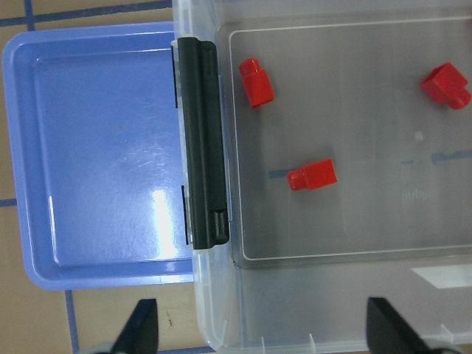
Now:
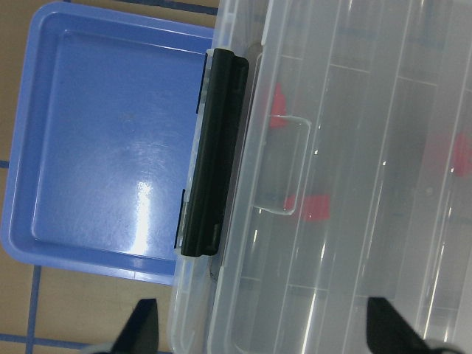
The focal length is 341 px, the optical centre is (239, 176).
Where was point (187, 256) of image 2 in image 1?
[200, 249]
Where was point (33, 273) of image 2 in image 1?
[65, 299]
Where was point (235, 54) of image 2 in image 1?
[199, 40]
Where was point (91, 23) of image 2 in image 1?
[59, 45]
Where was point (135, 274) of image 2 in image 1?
[161, 279]
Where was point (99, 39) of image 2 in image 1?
[72, 59]
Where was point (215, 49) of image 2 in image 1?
[178, 39]
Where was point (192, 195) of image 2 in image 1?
[190, 190]
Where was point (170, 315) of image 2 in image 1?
[198, 309]
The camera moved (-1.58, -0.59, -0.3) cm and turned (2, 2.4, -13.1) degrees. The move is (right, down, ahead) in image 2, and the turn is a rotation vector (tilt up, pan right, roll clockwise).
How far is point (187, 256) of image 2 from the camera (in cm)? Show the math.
Match in image 1: (200, 249)
Lens distortion: small
Without the rotation = (200, 249) rotated by (-2, -2.4, 13.1) degrees = (168, 249)
Disparity in x = 168 - 187 = -19 px
Pixels from centre = 168 - 239 = -71 px
Depth = (focal length * move right - pixels from centre * move ahead) / disparity = (341 * (-1.58) - (-71) * (-0.3)) / (-19) = (-538.78 - 21.3) / (-19) = -560.08 / (-19) = 29.5 cm
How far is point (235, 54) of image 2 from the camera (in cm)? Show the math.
Match in image 1: (199, 40)
Lens distortion: small
Without the rotation = (199, 40) rotated by (-2, -2.4, 13.1) degrees = (216, 46)
Disparity in x = 216 - 235 = -19 px
Pixels from centre = 216 - 239 = -23 px
Depth = (focal length * move right - pixels from centre * move ahead) / disparity = (341 * (-1.58) - (-23) * (-0.3)) / (-19) = (-538.78 - 6.9) / (-19) = -545.68 / (-19) = 28.7 cm
